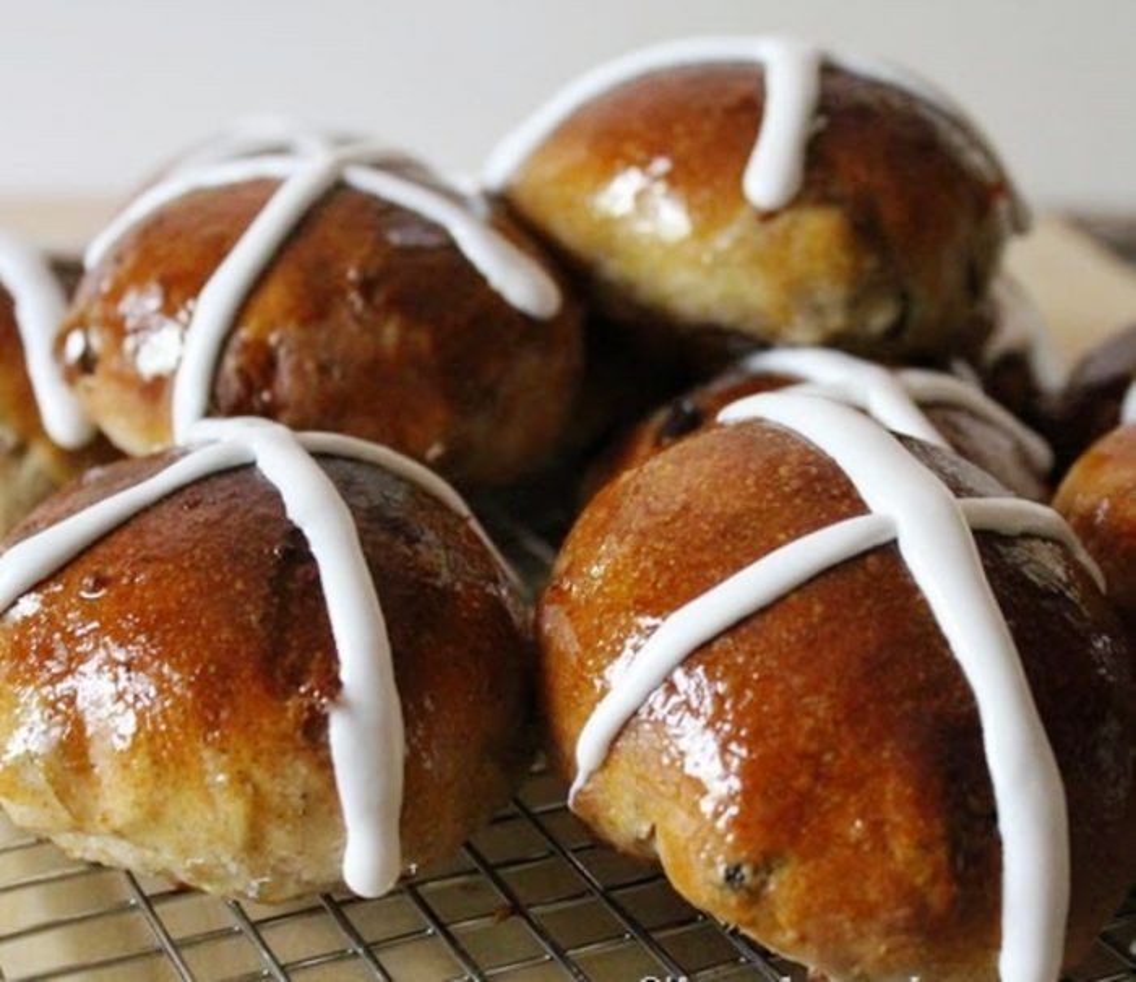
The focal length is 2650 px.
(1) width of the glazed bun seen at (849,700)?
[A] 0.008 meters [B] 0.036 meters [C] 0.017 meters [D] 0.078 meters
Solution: [D] 0.078 meters
